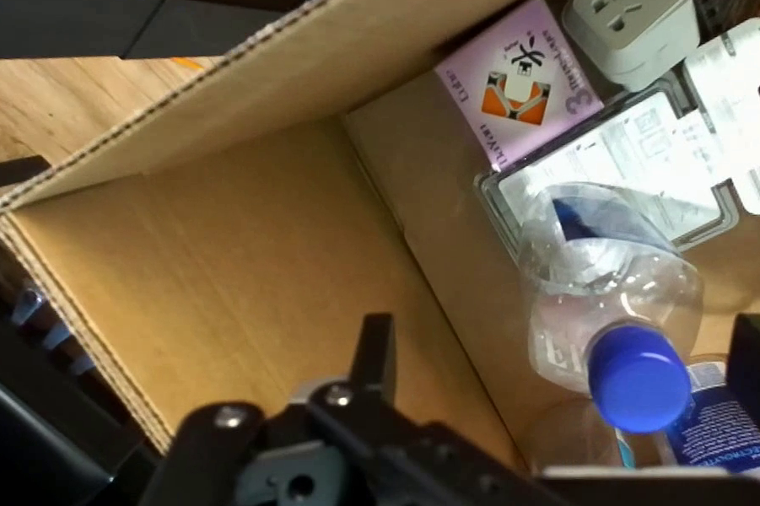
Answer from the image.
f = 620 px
The width of the cap at pixel (639,381) is 0.029m.
Looking through the camera, the cap at pixel (639,381) is about 0.189m away.
